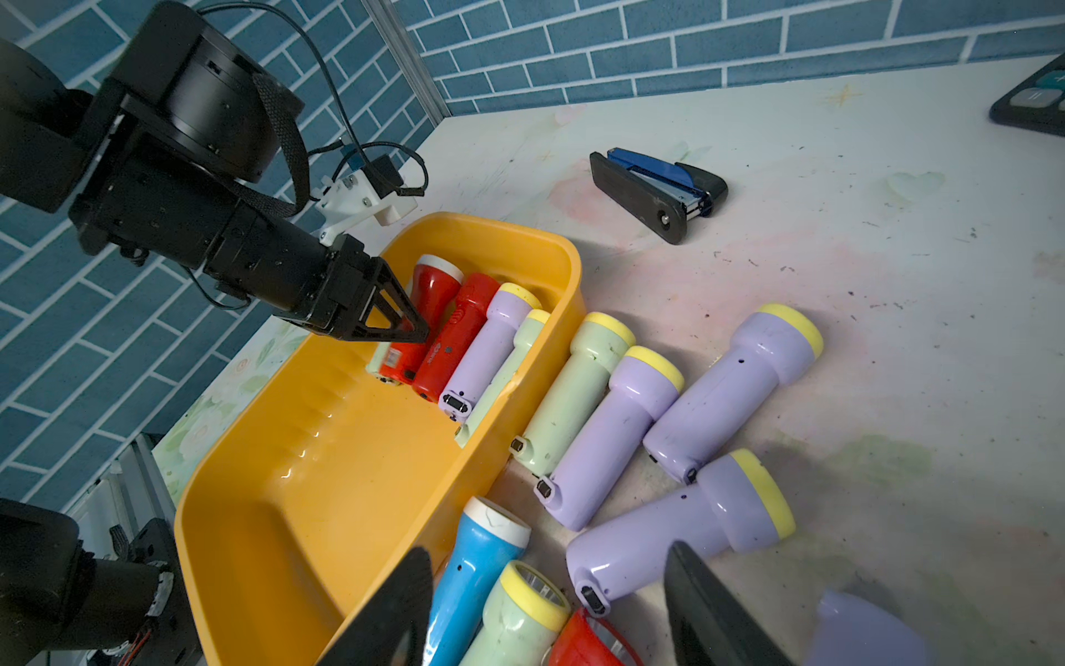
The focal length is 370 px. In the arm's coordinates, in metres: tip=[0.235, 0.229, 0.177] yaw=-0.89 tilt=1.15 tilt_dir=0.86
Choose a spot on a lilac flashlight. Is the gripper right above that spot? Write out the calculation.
Lilac flashlight: pixel (645, 378)
Spot straight below the gripper: (647, 614)
Error right in the picture: about 0.026 m
Error up in the picture: about 0.119 m
Picture right, in the arm's axes = (cos(yaw), sin(yaw)) = (cos(-0.89), sin(-0.89)) = (0.629, -0.777)
Picture up, in the arm's axes = (-sin(yaw), cos(yaw)) = (0.777, 0.629)
Move = error right * picture right + error up * picture up = 0.026 * (0.629, -0.777) + 0.119 * (0.777, 0.629) = (0.109, 0.055) m
Target = tip + move = (0.235, 0.229) + (0.109, 0.055) = (0.344, 0.284) m
Length of the move = sqrt(0.109^2 + 0.055^2) = 0.122 m
Lined up (within 0.02 m)? 0.122 >= 0.02, so no
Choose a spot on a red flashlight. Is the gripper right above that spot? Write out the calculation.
Red flashlight: pixel (478, 289)
Spot straight below the gripper: (647, 614)
Error right in the picture: about -0.109 m
Error up in the picture: about 0.239 m
Picture right, in the arm's axes = (cos(yaw), sin(yaw)) = (cos(-0.89), sin(-0.89)) = (0.629, -0.777)
Picture up, in the arm's axes = (-sin(yaw), cos(yaw)) = (0.777, 0.629)
Move = error right * picture right + error up * picture up = -0.109 * (0.629, -0.777) + 0.239 * (0.777, 0.629) = (0.117, 0.235) m
Target = tip + move = (0.235, 0.229) + (0.117, 0.235) = (0.352, 0.464) m
Length of the move = sqrt(0.117^2 + 0.235^2) = 0.263 m
Lined up (within 0.02 m)? 0.263 >= 0.02, so no
